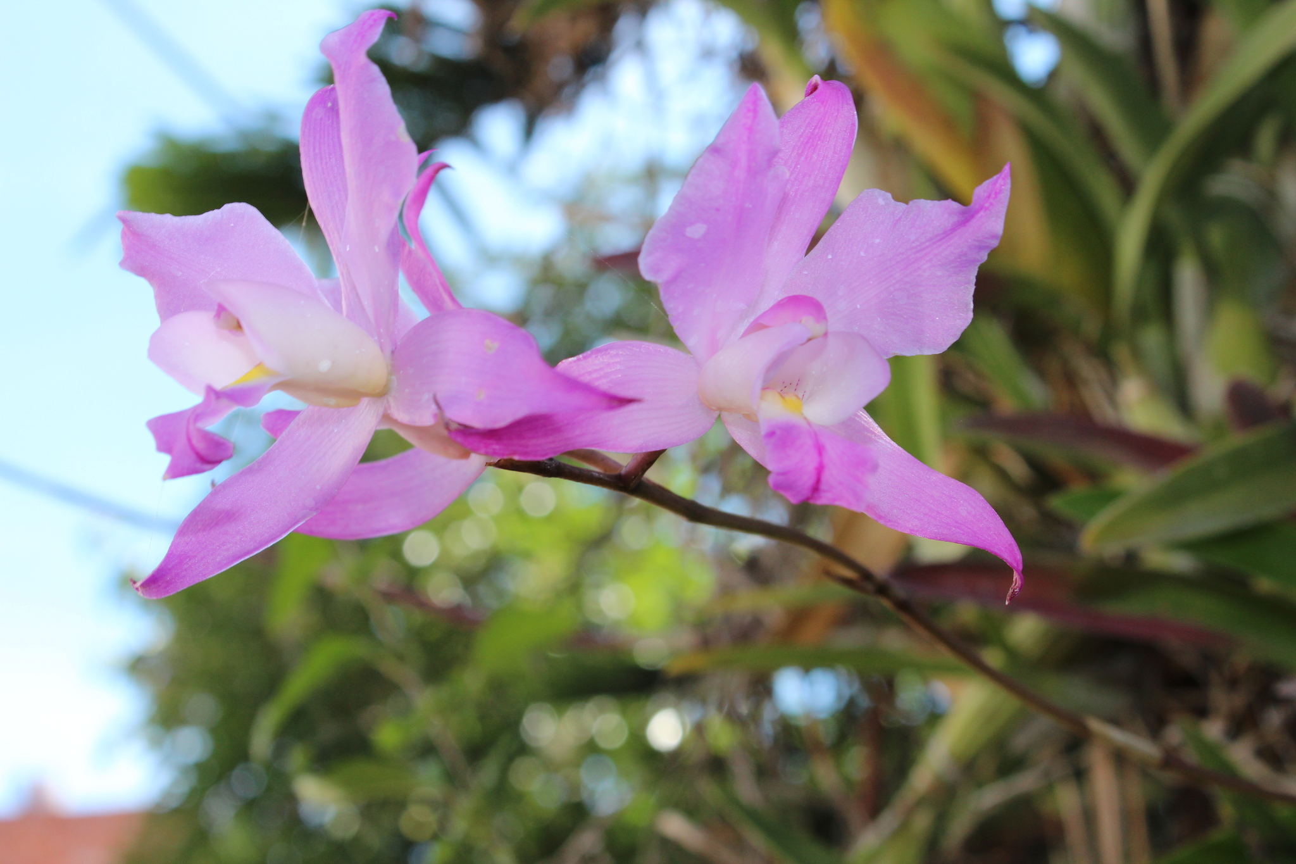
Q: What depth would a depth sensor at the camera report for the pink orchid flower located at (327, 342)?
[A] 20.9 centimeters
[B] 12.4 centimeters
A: A
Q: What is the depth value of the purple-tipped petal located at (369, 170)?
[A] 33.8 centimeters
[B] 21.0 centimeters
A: B
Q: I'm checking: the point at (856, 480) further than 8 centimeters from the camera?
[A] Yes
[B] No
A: A
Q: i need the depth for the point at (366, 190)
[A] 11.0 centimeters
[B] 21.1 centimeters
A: B
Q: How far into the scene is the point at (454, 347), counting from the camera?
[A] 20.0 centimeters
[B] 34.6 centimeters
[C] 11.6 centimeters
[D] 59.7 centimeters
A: A
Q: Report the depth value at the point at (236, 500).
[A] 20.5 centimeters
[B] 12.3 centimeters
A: A
